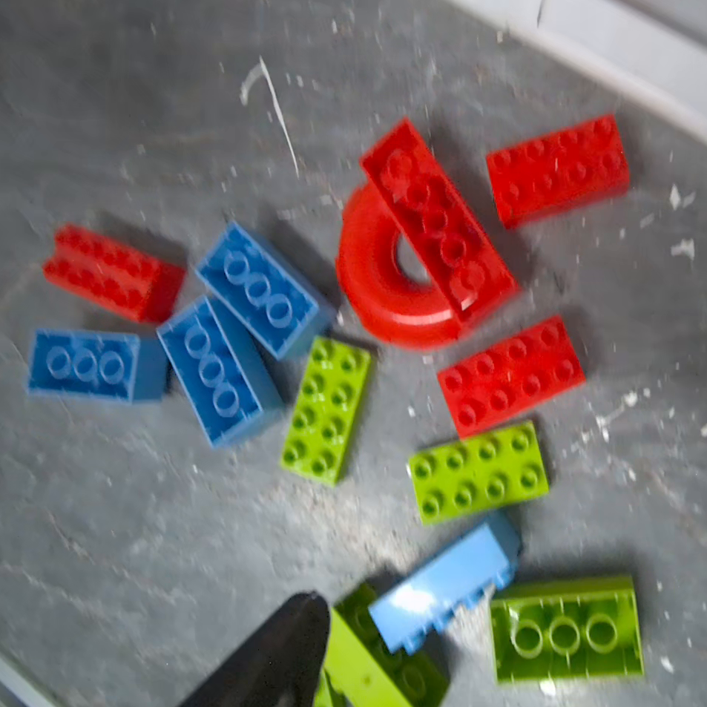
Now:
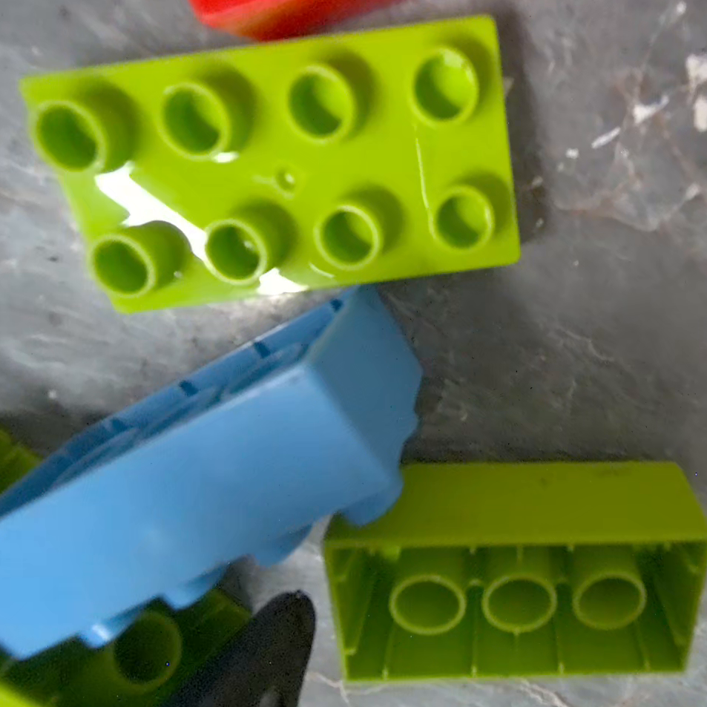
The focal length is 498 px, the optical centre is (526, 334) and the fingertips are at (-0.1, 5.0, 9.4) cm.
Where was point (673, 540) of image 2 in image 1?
[623, 595]
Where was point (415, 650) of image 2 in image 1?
[524, 666]
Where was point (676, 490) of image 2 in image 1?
[628, 583]
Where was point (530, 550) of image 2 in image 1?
[566, 606]
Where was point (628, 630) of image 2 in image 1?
[614, 651]
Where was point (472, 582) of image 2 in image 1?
[544, 626]
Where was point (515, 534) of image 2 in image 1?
[559, 596]
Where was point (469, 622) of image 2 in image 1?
[545, 648]
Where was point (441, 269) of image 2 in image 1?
[524, 498]
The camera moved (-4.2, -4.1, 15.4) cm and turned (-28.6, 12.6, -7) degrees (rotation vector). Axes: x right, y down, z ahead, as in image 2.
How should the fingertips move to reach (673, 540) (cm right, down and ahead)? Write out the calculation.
Match in image 1: (623, 595)
Lens distortion: small, but non-square pixels can throw off triangulation
Depth by eye ≈ 8.4 cm
Right of the camera ≈ 2.5 cm
Down from the camera ≈ 3.3 cm
Offset = (right, down, depth) - fingertips = (2.5, 3.3, 8.4) - (-0.1, 5.0, 9.4) = (2.6, -1.7, -1.0) cm
Is that point where the fingertips would close? no
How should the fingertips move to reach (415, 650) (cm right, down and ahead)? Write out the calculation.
Match in image 1: (524, 666)
Lens distortion: small
Corrected for the turn = (524, 666) rotated by (28.6, -12.6, 7) degrees = (399, 374)
Shift in y = 374 - 650 = -276 px
Pixels from centre = 374 - 334 = 40 px
Depth = (focal length × move down - pixels from centre × move ahead) / shift = (498 × (-4.1) - 40 × 15.4) / (-276) = (-2041.8 - 616) / (-276) = -2657.8 / (-276) = 9.6 cm
Right of the camera ≈ -2.2 cm
Down from the camera ≈ 5.7 cm
Offset = (right, down, depth) - fingertips = (-2.2, 5.7, 9.6) - (-0.1, 5.0, 9.4) = (-2.1, 0.7, 0.2) cm
Is that point where the fingertips would close? maybe
